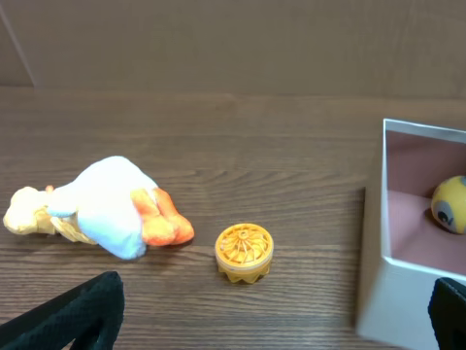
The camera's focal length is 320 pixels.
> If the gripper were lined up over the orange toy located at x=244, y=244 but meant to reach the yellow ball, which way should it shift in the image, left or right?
right
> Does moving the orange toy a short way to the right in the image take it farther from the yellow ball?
no
